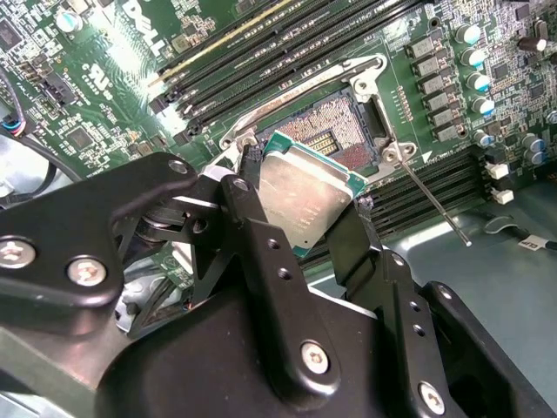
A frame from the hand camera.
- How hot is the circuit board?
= Can't tell from the photo.
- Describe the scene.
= A black robotic gripper holds a processor with a silver metal lid near an open socket on a green circuit board. Long dark memory slots lie on both sides of the socket, and small electronic parts cover the board. A smooth grey surface is visible at the lower right.
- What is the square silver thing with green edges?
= A computer processor (CPU).
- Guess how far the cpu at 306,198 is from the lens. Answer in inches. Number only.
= 5.9
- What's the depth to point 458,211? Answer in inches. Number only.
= 9.1
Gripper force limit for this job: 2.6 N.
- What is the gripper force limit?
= The gripper force limit is 2.6 N.
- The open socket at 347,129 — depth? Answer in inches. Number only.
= 7.8
